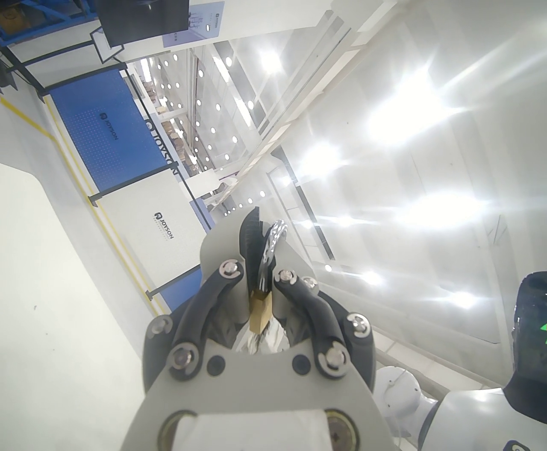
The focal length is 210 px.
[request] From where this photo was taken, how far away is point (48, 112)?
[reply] Around 2.30 meters
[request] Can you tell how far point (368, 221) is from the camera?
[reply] Around 6.50 meters
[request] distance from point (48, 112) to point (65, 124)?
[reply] Around 0.24 meters
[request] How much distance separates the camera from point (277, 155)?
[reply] Around 8.10 meters
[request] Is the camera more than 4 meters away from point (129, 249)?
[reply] Nope
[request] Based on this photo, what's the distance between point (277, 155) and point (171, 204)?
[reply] Around 6.12 meters
